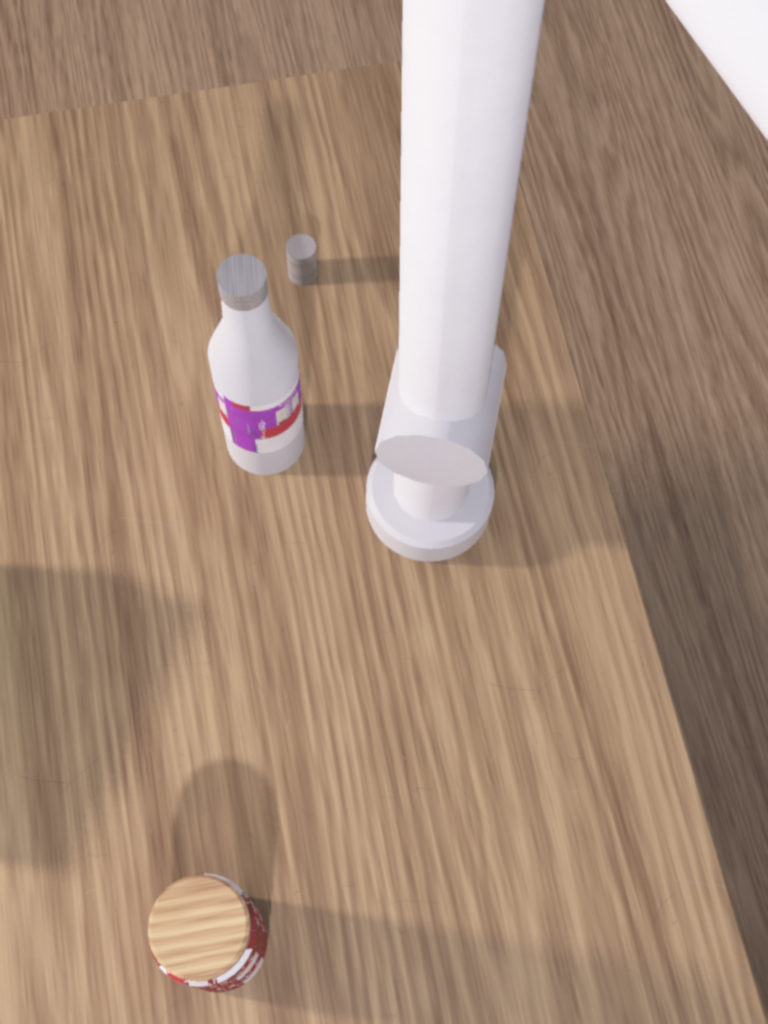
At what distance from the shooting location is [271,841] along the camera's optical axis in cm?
87.7

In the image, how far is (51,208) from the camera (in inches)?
42.01

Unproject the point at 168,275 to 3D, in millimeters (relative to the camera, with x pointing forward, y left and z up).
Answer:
(1045, 175, 192)

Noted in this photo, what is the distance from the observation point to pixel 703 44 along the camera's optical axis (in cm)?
42.6

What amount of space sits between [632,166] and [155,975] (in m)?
1.725

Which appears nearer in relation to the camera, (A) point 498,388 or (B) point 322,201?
(A) point 498,388

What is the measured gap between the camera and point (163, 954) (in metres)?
0.723

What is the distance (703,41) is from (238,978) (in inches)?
23.50

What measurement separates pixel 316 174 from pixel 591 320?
3.521 ft

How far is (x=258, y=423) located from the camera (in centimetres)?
89.8

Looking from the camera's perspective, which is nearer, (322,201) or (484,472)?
(484,472)

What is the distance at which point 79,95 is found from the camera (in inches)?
87.90

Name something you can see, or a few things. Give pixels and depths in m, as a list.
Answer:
- jar (207, 933): 0.728 m
- cylinder (301, 259): 1.009 m

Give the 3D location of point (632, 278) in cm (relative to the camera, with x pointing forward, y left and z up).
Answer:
(211.6, -40.9, 38.4)

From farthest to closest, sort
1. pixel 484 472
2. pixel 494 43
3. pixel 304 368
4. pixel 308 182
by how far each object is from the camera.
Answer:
pixel 308 182 > pixel 304 368 > pixel 484 472 > pixel 494 43

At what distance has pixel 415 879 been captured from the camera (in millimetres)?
869

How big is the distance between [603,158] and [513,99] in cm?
176.9

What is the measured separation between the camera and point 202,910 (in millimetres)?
733
